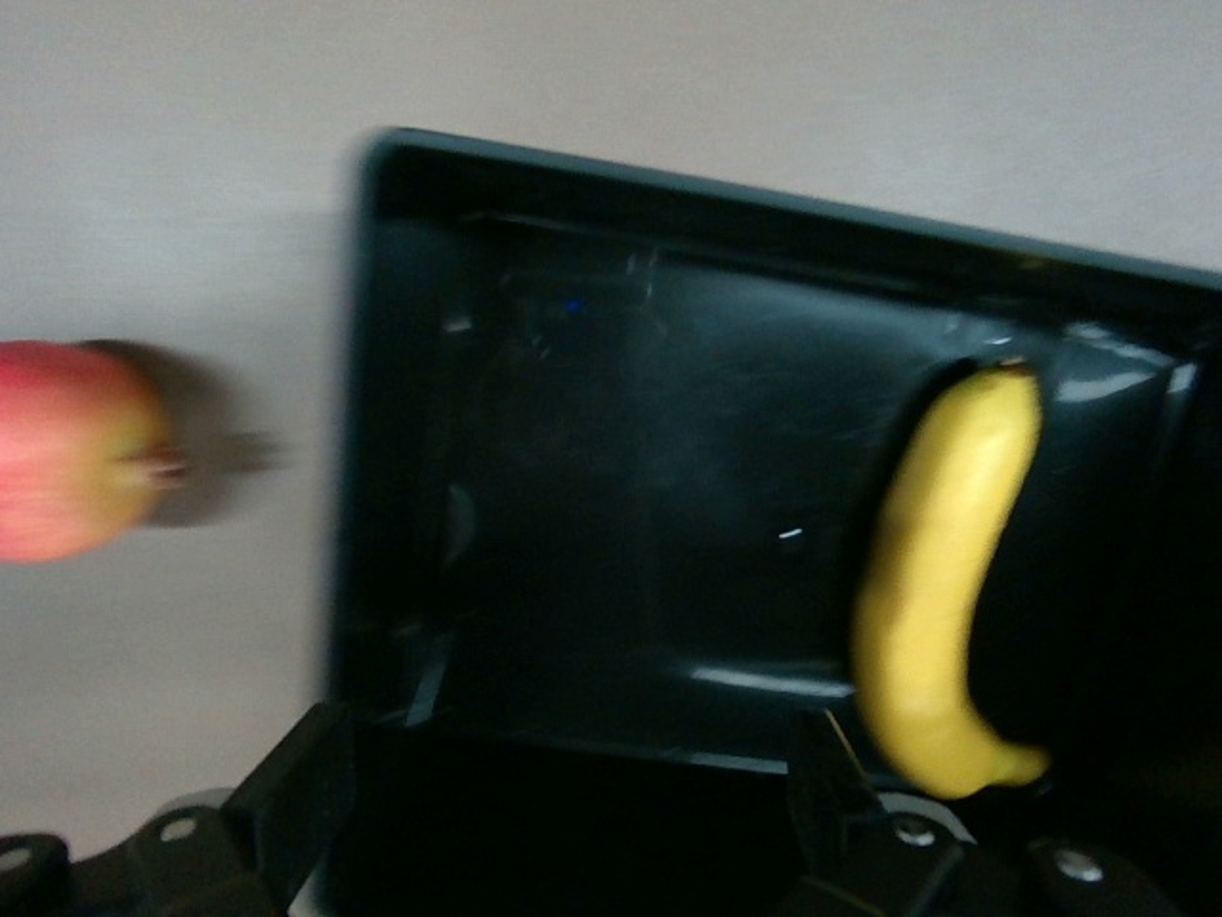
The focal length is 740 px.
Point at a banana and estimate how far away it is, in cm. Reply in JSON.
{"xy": [946, 575], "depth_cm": 27.4}
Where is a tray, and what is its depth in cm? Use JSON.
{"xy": [365, 383], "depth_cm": 20.4}
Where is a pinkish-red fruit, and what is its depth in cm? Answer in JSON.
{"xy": [67, 480], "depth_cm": 23.6}
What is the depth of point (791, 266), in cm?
28.4
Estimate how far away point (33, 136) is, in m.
0.267
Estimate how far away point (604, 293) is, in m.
0.286
